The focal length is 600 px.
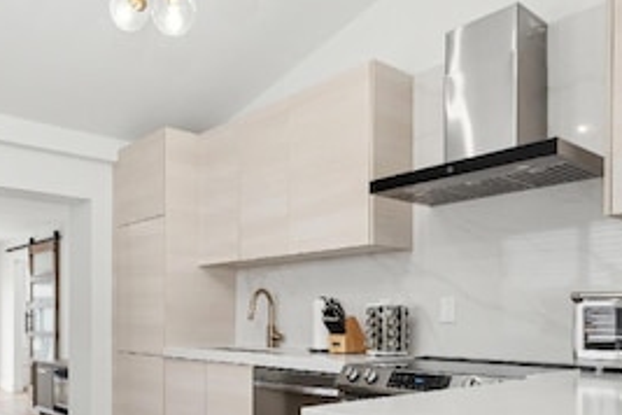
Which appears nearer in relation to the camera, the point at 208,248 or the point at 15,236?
the point at 208,248

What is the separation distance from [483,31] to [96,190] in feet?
8.45

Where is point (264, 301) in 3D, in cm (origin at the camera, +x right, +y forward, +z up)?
(-33, 389, -63)

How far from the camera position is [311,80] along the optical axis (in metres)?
3.90

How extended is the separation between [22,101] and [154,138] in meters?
0.84

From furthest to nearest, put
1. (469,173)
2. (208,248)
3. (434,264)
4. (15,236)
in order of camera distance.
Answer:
(15,236) > (208,248) > (434,264) > (469,173)

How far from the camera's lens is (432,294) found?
3110mm

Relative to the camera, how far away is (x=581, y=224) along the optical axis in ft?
8.99

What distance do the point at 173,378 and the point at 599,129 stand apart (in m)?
2.42

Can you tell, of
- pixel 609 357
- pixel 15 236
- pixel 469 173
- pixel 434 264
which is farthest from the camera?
pixel 15 236

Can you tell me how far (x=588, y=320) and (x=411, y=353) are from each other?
1.02 metres

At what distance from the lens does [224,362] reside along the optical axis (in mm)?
3097

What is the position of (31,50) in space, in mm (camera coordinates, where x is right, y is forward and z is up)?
(-1550, 3247, 854)

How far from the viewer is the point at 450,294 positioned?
304 cm

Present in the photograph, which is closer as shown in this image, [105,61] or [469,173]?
[469,173]

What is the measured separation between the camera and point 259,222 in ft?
11.4

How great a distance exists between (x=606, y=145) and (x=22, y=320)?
7.63 m

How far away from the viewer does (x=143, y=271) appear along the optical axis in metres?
3.81

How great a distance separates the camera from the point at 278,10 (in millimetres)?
3549

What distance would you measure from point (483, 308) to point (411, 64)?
4.34 feet

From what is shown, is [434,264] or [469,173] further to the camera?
[434,264]

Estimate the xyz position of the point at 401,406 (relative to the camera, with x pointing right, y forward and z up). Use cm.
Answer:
(17, 118, -40)

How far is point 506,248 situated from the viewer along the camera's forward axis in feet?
9.56
